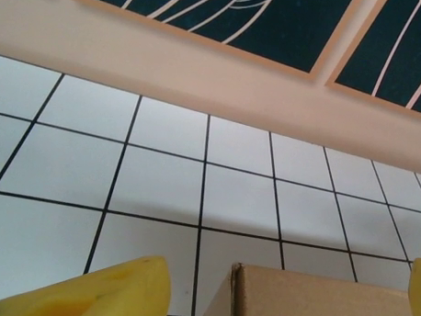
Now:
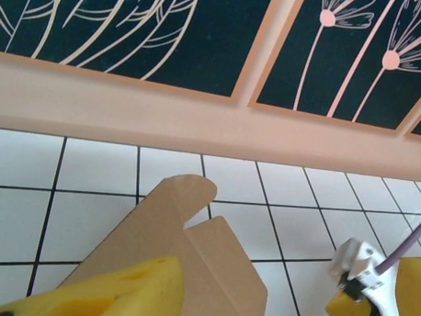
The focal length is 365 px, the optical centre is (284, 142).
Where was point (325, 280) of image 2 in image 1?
[390, 280]
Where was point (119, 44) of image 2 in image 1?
[207, 2]
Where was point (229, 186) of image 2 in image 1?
[296, 168]
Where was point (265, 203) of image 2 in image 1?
[331, 190]
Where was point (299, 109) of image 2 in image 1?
[378, 96]
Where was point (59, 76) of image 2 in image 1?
[144, 31]
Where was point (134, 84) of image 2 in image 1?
[215, 47]
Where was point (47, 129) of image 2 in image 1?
[125, 85]
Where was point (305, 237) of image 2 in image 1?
[372, 232]
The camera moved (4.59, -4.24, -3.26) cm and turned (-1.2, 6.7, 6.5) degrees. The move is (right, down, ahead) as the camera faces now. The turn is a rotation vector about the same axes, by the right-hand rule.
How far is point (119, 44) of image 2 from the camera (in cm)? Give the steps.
In image 1: (207, 2)
Lens distortion: small
Corrected for the turn = (207, 2) rotated by (1.2, -6.7, -6.5) degrees = (144, 1)
Parallax in y = 1 − 44 = -43 px
Pixels from centre = 1 − 142 = -141 px
Depth = (focal length × move down − pixels from centre × move ahead) ÷ parallax = (365 × (-4.24) − (-141) × (-3.26)) ÷ (-43) = (-1547.6 − 459.66) ÷ (-43) = -2007.26 ÷ (-43) = 46.7 cm
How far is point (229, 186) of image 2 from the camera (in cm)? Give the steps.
In image 1: (296, 168)
Lens distortion: small
Corrected for the turn = (296, 168) rotated by (1.2, -6.7, -6.5) degrees = (256, 161)
Parallax in x = 256 − 229 = 27 px
Pixels from centre = 256 − 284 = -28 px
Depth = (focal length × move right − pixels from centre × move ahead) ÷ parallax = (365 × 4.59 − (-28) × (-3.26)) ÷ 27 = (1675.35 − 91.28) ÷ 27 = 1584.07 ÷ 27 = 58.7 cm
